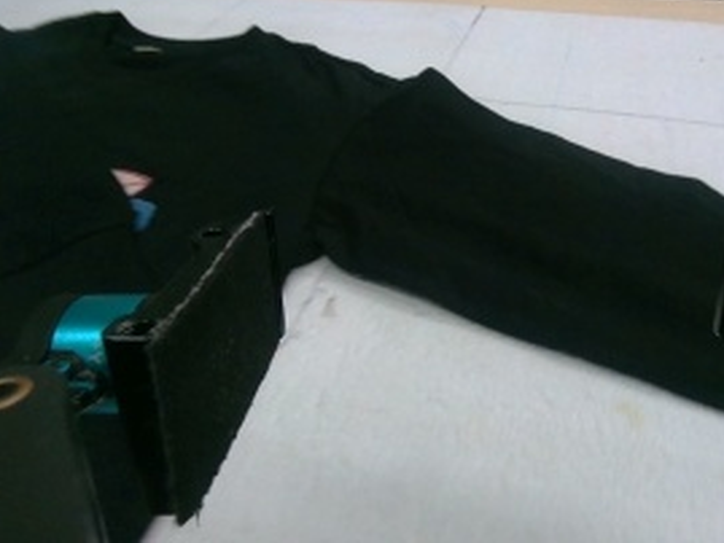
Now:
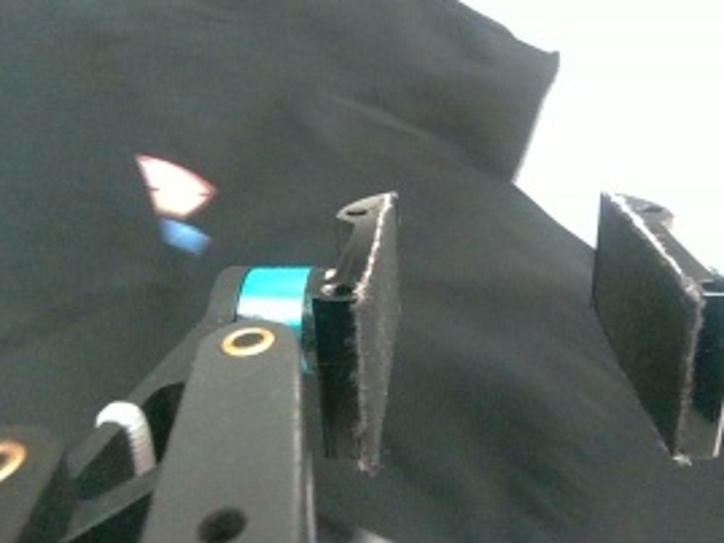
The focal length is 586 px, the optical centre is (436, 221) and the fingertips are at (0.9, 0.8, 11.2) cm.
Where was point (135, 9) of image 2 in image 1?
[94, 91]
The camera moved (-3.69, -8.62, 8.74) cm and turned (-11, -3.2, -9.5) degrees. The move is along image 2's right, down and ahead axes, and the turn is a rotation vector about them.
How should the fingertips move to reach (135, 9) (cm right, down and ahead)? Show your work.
Match in image 1: (94, 91)
Lens distortion: small
Corrected for the turn = (94, 91) rotated by (11, 3.2, 9.5) degrees = (150, -83)
Parallax in y = -83 − 9 = -92 px
Pixels from centre = -83 − 221 = -304 px
Depth = (focal length × move down − pixels from centre × move ahead) / parallax = (586 × (-8.62) − (-304) × 8.74) / (-92) = (-5051.32 − (-2656.96)) / (-92) = -2394.36 / (-92) = 26.0 cm
Right of the camera ≈ -13.5 cm
Down from the camera ≈ -9.5 cm
From the fingertips = (right, down, depth) − fingertips = (-13.5, -9.5, 26.0) − (0.9, 0.8, 11.2) = (-14.4, -10.3, 14.8) cm
If I closed now, would that point be between the fingertips? no
